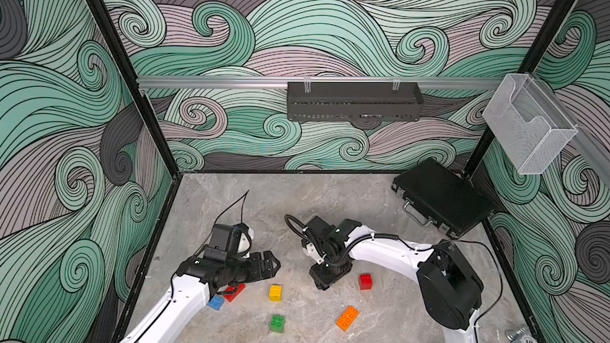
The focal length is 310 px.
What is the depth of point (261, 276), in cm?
72.4
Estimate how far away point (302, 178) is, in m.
1.22
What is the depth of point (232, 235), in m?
0.66
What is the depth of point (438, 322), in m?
0.54
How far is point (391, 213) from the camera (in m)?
1.11
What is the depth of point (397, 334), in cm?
84.0
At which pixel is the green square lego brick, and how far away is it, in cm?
(277, 322), 82.2 cm
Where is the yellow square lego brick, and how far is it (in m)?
(276, 292), 0.880 m
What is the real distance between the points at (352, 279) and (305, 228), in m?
0.30
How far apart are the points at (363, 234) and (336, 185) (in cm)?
58.7
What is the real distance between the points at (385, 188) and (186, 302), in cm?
86.3
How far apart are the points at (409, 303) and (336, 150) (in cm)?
61.5
